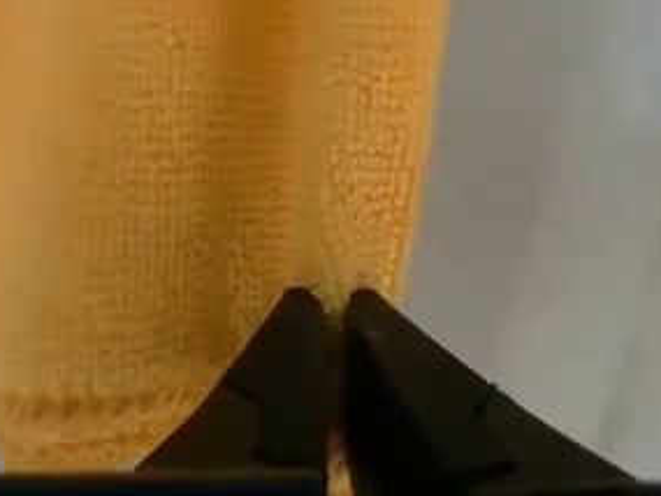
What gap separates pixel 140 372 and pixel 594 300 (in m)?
0.15

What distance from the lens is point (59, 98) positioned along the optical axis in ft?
0.37

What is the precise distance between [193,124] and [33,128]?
25mm

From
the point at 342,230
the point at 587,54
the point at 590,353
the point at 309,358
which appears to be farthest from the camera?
the point at 590,353

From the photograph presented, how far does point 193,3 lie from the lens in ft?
0.39

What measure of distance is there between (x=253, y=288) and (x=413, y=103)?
3.8cm

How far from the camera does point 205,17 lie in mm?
118

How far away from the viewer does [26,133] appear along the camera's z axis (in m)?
0.11

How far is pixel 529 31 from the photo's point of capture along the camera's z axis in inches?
7.65

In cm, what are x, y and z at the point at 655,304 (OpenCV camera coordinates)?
(9.8, 1.7, 23.7)

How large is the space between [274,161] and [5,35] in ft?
0.16

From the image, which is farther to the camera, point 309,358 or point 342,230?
point 342,230

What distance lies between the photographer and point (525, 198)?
204 mm

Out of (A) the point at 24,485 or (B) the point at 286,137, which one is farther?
(B) the point at 286,137

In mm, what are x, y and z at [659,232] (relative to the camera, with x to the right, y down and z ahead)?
(97, -5, 232)

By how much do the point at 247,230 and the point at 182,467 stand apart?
62 mm

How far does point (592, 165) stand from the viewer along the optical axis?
0.700ft

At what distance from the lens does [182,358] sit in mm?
115

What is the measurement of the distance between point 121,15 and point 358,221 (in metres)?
0.05

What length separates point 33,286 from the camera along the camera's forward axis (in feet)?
0.36

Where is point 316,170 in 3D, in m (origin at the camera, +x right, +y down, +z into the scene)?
(-0.002, -0.012, 0.112)

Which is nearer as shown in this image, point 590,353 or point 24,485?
point 24,485

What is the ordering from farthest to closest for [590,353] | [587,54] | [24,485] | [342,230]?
[590,353], [587,54], [342,230], [24,485]
